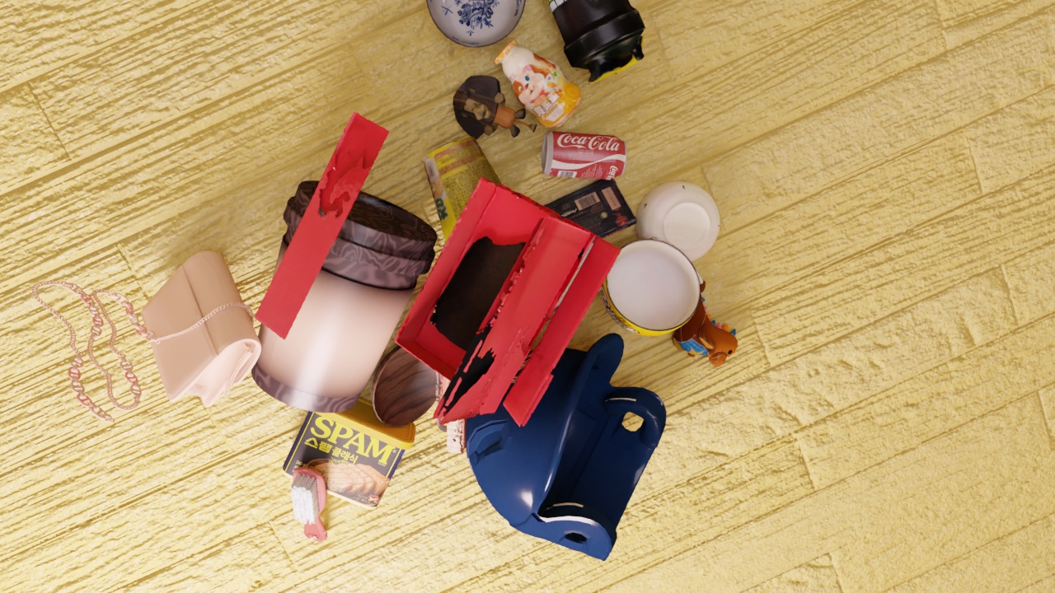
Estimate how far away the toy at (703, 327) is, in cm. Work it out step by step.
Edge pixels: (689, 319), (733, 353)
Physical size: about 7.3 cm
Apparent size = sqrt((733 - 689)^2 + (353 - 319)^2) = 56 px
Focal length: about 760 px
Depth = focal length * physical size / apparent size = 760 * 7.3 / 56 = 99.1 cm
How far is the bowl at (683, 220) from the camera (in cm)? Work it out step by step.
Edge pixels: (640, 204), (717, 236)
Physical size: about 10.5 cm
Apparent size = sqrt((717 - 640)^2 + (236 - 204)^2) = 83 px
Depth = focal length * physical size / apparent size = 760 * 10.5 / 83 = 96.1 cm
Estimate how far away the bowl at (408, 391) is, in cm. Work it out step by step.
Edge pixels: (397, 346), (397, 427)
Physical size: about 10.1 cm
Apparent size = 427 - 346 = 81 px
Depth = focal length * physical size / apparent size = 760 * 10.1 / 81 = 94.8 cm
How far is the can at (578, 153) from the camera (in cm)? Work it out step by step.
Edge pixels: (541, 153), (626, 159)
Physical size: about 10.3 cm
Apparent size = sqrt((626 - 541)^2 + (159 - 153)^2) = 85 px
Depth = focal length * physical size / apparent size = 760 * 10.3 / 85 = 92.1 cm
